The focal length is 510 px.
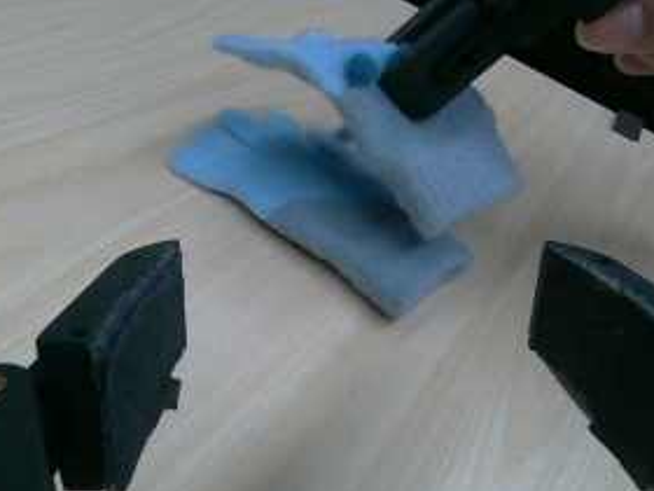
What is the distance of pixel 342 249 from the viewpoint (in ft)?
0.634

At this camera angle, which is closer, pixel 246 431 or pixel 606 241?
pixel 246 431

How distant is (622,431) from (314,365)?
0.107m

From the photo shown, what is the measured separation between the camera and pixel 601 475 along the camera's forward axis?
0.174 meters

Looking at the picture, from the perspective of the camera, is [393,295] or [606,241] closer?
[393,295]

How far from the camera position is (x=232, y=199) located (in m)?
0.218

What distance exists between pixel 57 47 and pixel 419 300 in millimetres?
227

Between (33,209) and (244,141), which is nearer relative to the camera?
(33,209)

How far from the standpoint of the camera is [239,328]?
17.5 cm

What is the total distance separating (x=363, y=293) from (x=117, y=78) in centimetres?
17.0

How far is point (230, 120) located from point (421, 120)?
0.104m

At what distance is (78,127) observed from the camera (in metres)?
0.223

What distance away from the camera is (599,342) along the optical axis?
0.270 feet

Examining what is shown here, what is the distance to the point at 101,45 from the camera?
274mm

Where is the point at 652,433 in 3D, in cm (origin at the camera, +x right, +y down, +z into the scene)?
(4.6, 2.7, 7.2)

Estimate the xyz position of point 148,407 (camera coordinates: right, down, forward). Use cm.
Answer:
(-2.9, 2.6, 8.1)

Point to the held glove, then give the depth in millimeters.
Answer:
(440, 155), 181 millimeters

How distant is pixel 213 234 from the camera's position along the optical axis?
20.1 centimetres
